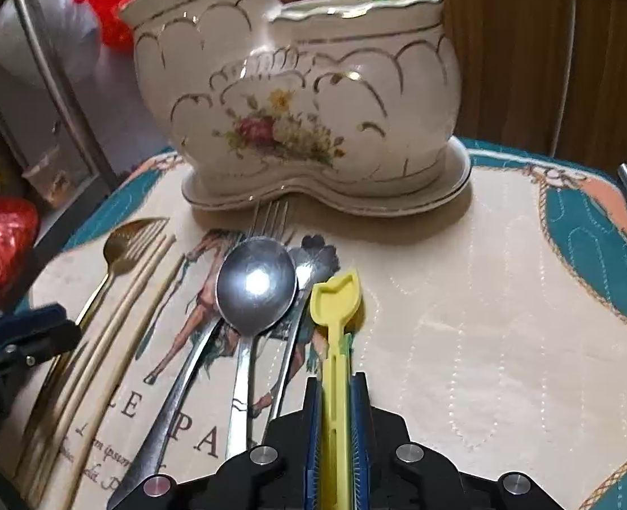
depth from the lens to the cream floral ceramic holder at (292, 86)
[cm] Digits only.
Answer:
14.0
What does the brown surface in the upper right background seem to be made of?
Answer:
Wood or wood-look panels
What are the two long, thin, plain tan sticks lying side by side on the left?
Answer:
They look like a pair of chopsticks.
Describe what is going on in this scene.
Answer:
A black gripper is reaching over a table with a printed cream and teal cover, with a yellow utensil between its jaws. Several eating utensils are laid out on the table. Behind them stands a cream pot decorated with flowers and gold lines.
